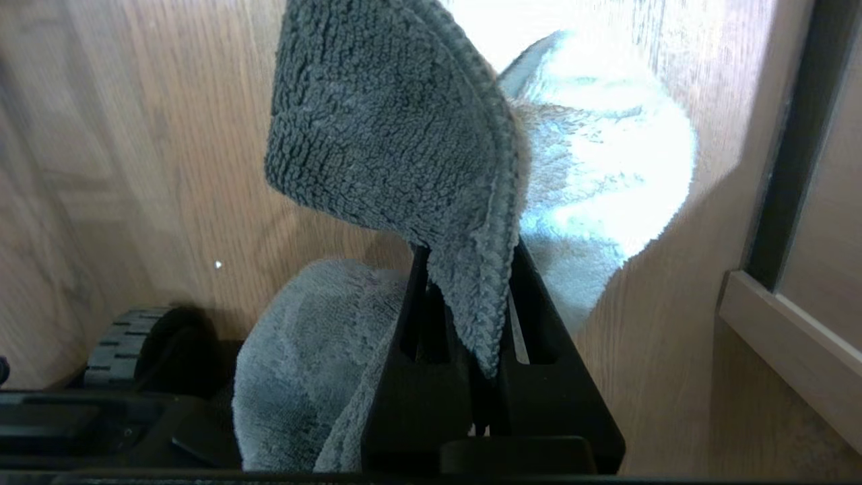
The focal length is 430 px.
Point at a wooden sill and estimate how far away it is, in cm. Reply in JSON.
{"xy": [782, 337], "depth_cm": 43.3}
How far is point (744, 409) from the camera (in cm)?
58.7
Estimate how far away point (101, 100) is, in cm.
45.4
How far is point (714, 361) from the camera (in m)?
0.555
